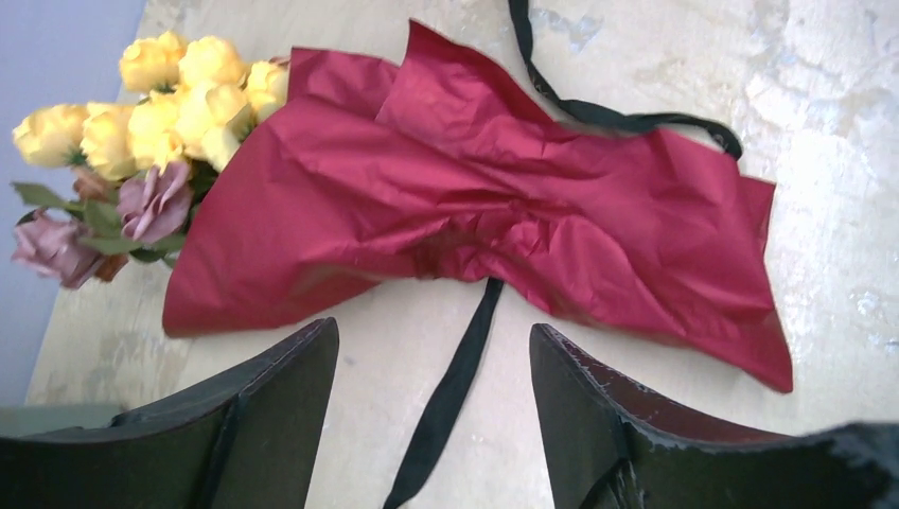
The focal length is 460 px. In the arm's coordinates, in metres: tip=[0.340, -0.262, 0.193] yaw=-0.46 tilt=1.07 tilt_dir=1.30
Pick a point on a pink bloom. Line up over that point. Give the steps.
Pink bloom: at (154, 198)
Going straight down, the gripper lands at: (528, 340)
Gap right in the picture ~ -0.204 m
Gap up in the picture ~ 0.082 m
Picture right, in the arm's axes = (cos(yaw), sin(yaw)) = (cos(-0.46), sin(-0.46)) = (0.896, -0.444)
Picture up, in the arm's axes = (-sin(yaw), cos(yaw)) = (0.444, 0.896)
Move = gap right * picture right + gap up * picture up = -0.204 * (0.896, -0.444) + 0.082 * (0.444, 0.896) = (-0.146, 0.164) m
Goal = tip + move = (0.340, -0.262) + (-0.146, 0.164) = (0.194, -0.098) m
Length of the move = sqrt((-0.146)**2 + 0.164**2) = 0.220 m
Already lined up (within 0.02 m)? 0.220 >= 0.02, so no
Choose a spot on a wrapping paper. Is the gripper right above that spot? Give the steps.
Wrapping paper: at (410, 175)
Going straight down, the gripper lands at: (528, 340)
Gap right in the picture ~ -0.051 m
Gap up in the picture ~ 0.093 m
Picture right, in the arm's axes = (cos(yaw), sin(yaw)) = (cos(-0.46), sin(-0.46)) = (0.896, -0.444)
Picture up, in the arm's axes = (-sin(yaw), cos(yaw)) = (0.444, 0.896)
Move = gap right * picture right + gap up * picture up = -0.051 * (0.896, -0.444) + 0.093 * (0.444, 0.896) = (-0.004, 0.106) m
Goal = tip + move = (0.340, -0.262) + (-0.004, 0.106) = (0.336, -0.156) m
Length of the move = sqrt((-0.004)**2 + 0.106**2) = 0.106 m
Lined up (within 0.02 m)? 0.106 >= 0.02, so no
